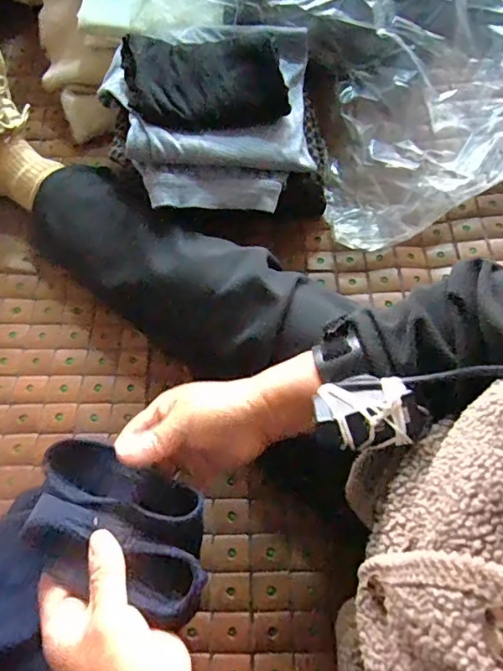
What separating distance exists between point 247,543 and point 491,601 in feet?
1.131

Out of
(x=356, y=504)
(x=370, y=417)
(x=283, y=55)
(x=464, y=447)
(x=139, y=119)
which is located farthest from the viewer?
(x=283, y=55)

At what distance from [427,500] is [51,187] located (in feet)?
1.796

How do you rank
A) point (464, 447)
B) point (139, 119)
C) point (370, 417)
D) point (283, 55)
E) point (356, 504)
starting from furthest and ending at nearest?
point (283, 55) > point (139, 119) > point (356, 504) > point (370, 417) > point (464, 447)

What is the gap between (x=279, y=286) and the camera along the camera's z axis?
493 mm

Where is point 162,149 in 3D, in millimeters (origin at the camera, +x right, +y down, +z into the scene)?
(-95, -200, 513)

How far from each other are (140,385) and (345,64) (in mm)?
471

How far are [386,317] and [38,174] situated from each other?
47.7 cm

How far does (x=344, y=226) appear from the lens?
0.610 metres

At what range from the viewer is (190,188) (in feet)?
1.749

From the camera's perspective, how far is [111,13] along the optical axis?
23.55 inches

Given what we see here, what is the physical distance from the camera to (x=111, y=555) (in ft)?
1.199

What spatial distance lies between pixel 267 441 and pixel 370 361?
0.099 m

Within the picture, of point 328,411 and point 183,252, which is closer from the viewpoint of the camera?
point 328,411

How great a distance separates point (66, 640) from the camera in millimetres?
338

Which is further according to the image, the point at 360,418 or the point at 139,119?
the point at 139,119

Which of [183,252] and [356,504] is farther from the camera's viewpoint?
[183,252]

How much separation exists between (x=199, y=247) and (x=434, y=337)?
0.257 m

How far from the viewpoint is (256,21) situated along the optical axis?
22.19 inches

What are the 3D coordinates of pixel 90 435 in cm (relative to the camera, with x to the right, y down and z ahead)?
(-17.3, 10.0, 57.7)

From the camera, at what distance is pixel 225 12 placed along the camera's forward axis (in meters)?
0.565

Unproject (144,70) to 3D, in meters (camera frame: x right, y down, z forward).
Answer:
(-0.117, -0.290, 0.510)

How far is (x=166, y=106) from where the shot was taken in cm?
51.2
